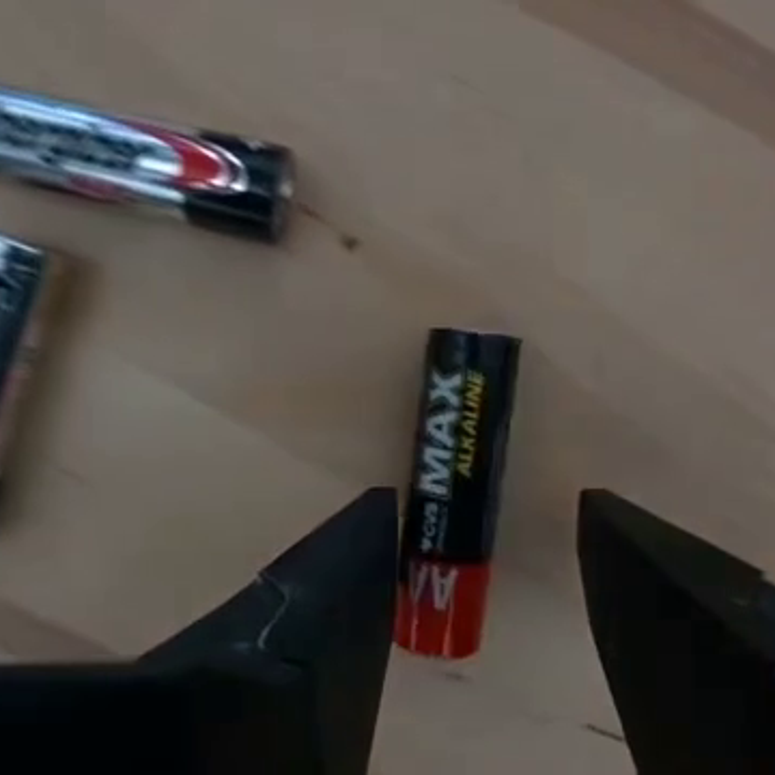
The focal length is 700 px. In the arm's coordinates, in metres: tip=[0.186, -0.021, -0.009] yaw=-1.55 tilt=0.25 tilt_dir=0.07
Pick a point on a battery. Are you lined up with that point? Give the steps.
Battery: pixel (207, 175)
Spot straight below the gripper: (488, 510)
Gap right in the image ≈ -0.040 m
Gap up in the image ≈ 0.049 m
Image right, in the arm's axes = (cos(yaw), sin(yaw)) = (cos(-1.55), sin(-1.55)) = (0.021, -1.000)
Image up, in the arm's axes = (-sin(yaw), cos(yaw)) = (1.000, 0.021)
Move = gap right × image right + gap up × image up = -0.040 × (0.021, -1.000) + 0.049 × (1.000, 0.021) = (0.048, 0.041) m
Goal = tip + move = (0.186, -0.021) + (0.048, 0.041) = (0.234, 0.020) m
Length of the move = √(0.048² + 0.041²) = 0.063 m
Lined up (within 0.02 m)? 0.063 ≥ 0.02, so no
